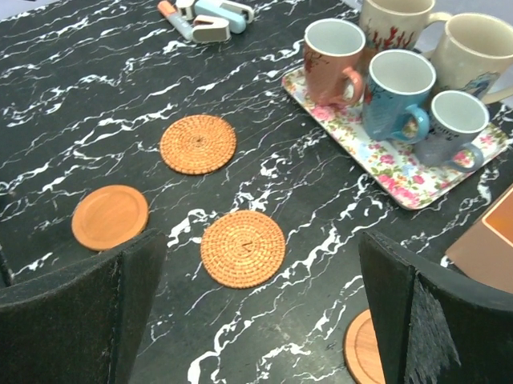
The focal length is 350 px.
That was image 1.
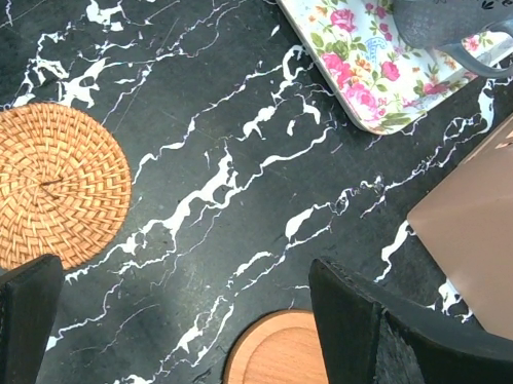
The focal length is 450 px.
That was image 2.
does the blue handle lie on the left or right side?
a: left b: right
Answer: b
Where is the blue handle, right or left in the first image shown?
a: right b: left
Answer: a
